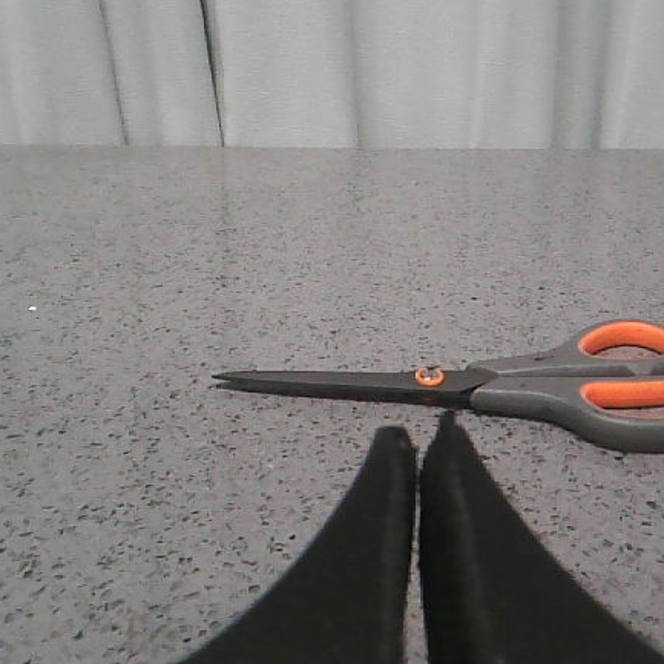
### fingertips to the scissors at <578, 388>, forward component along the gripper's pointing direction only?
around 142 millimetres

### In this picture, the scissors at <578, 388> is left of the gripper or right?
right

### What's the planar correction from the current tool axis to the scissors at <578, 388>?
right: 59 millimetres, down: 66 millimetres

